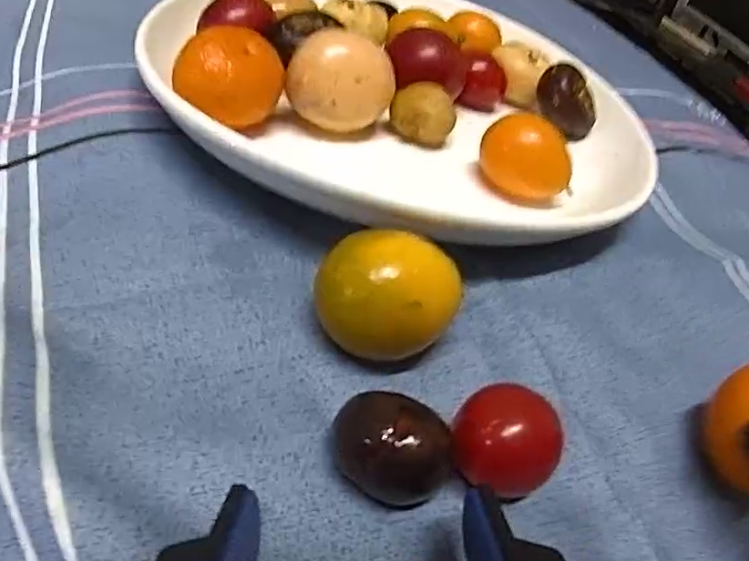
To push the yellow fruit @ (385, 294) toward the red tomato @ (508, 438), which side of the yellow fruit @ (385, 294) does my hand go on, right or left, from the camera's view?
Left
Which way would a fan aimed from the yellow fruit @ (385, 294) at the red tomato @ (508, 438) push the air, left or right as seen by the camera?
Right
